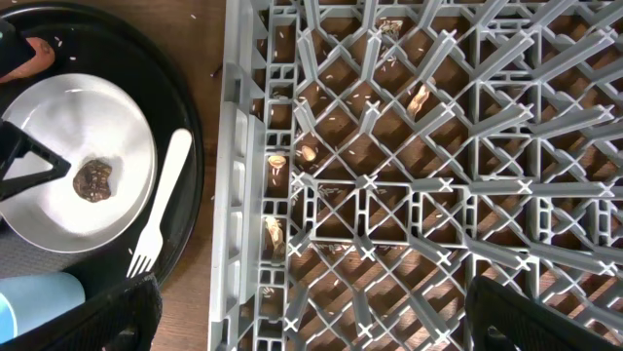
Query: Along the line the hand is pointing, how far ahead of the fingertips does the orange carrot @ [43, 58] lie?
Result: Still 11.1 inches.
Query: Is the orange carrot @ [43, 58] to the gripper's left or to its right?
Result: Left, judging by the image.
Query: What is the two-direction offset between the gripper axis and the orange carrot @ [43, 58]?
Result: Move the gripper 11.2 inches left and 1.8 inches up.
